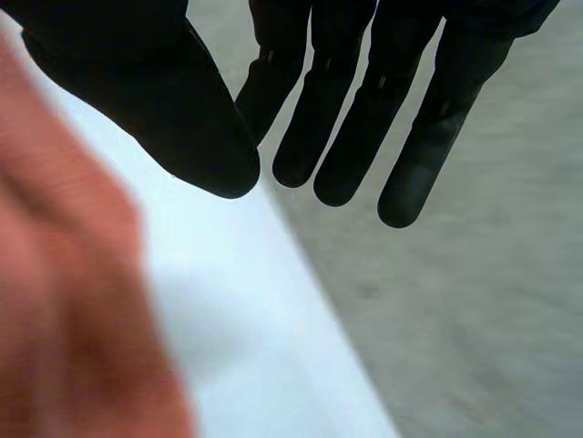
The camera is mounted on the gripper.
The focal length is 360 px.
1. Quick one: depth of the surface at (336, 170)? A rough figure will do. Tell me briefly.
13 centimetres, roughly.
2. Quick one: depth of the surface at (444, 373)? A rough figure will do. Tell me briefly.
52 centimetres, roughly.
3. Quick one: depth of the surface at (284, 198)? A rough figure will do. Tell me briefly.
66 centimetres, roughly.
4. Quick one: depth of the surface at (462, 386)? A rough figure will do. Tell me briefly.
51 centimetres, roughly.
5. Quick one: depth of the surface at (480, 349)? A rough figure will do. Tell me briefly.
51 centimetres, roughly.
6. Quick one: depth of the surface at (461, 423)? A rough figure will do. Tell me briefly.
51 centimetres, roughly.
